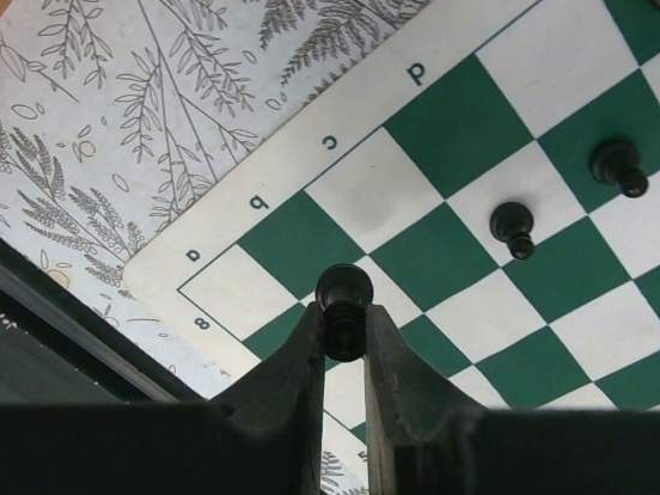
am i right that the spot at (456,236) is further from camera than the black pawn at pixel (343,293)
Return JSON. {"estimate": true}
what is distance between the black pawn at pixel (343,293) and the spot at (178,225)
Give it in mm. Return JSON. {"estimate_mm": 82}
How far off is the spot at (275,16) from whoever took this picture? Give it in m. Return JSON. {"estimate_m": 0.161}
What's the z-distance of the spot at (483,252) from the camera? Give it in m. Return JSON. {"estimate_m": 0.197}
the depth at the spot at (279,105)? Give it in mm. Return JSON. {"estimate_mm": 176}
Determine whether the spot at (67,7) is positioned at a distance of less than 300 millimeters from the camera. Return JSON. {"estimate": true}
